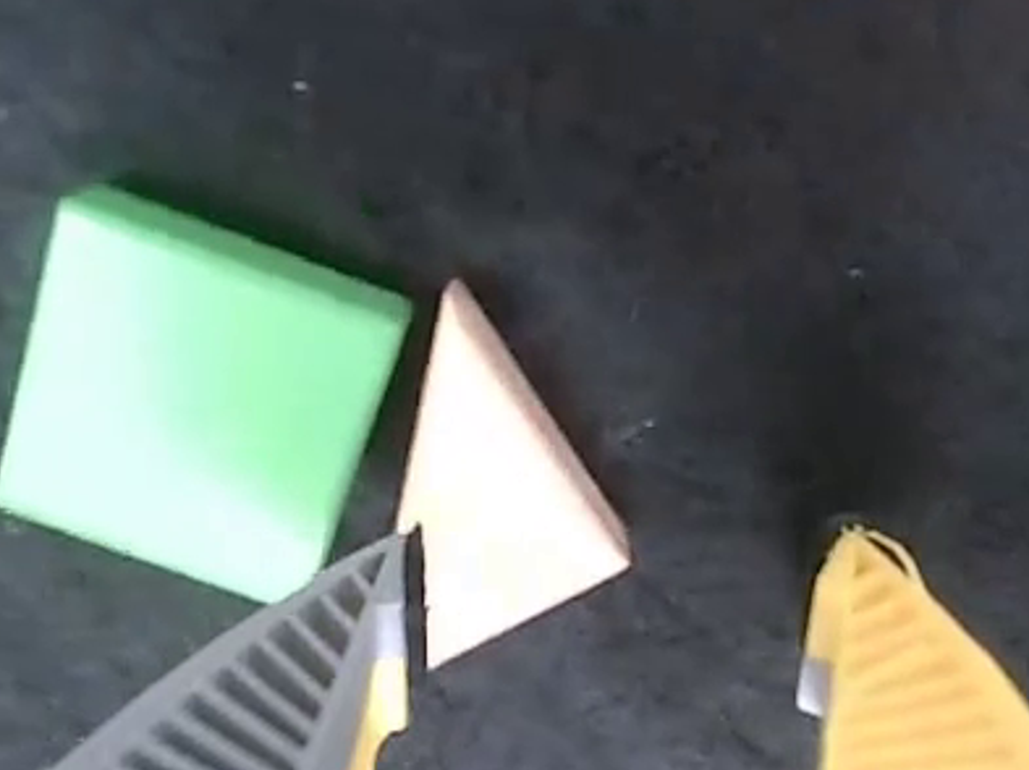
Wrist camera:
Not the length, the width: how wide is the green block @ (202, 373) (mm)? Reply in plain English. Width-wise, the green block @ (202, 373) comes in at 34 mm.
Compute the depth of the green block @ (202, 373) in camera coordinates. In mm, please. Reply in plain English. From where the picture was taken, the green block @ (202, 373) is about 118 mm away.
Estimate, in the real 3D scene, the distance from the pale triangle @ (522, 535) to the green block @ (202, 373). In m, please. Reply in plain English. The pale triangle @ (522, 535) and the green block @ (202, 373) are 0.037 m apart.
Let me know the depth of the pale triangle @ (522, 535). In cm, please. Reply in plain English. The pale triangle @ (522, 535) sits 12.5 cm from the camera.
